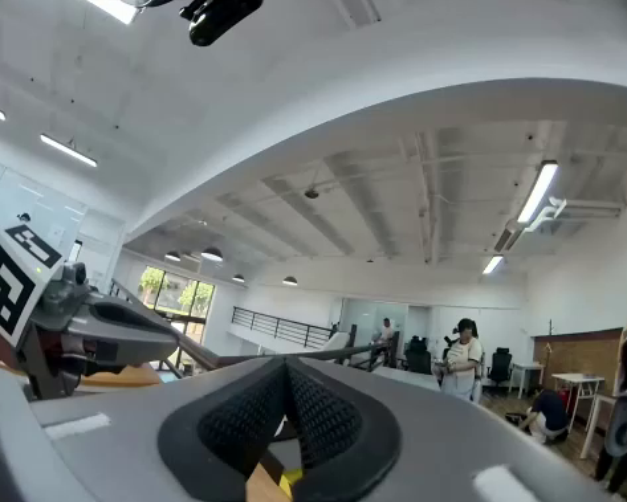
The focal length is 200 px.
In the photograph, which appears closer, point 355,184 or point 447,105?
point 447,105

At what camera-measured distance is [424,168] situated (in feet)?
8.058

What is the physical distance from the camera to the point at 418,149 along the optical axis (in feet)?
6.959

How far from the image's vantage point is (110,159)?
2.923 meters

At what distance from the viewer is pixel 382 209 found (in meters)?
3.948

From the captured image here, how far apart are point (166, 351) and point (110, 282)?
17.606 feet

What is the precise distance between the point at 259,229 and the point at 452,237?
499.3cm

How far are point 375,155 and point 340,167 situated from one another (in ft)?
1.950

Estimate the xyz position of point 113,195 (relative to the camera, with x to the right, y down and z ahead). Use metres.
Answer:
(-4.371, -1.293, 3.083)

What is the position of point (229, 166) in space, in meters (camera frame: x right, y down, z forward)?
(-0.563, -0.592, 1.247)

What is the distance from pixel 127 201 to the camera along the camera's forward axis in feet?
10.827

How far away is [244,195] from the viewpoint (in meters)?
4.306

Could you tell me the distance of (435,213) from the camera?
332.8cm

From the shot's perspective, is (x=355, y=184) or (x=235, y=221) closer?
(x=355, y=184)

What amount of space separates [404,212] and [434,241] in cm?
104.9

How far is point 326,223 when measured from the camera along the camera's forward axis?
510.0cm

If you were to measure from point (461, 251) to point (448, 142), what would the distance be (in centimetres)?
338.6

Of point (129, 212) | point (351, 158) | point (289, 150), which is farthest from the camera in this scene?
point (129, 212)

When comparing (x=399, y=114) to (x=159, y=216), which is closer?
(x=399, y=114)

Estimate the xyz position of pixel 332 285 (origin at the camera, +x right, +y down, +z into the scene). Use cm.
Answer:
(65.3, 119.2, 690.9)

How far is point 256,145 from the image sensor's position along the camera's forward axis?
1162 millimetres

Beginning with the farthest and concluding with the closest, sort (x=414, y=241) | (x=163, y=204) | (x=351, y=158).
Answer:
1. (x=414, y=241)
2. (x=351, y=158)
3. (x=163, y=204)

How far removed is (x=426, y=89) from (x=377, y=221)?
393.6 cm
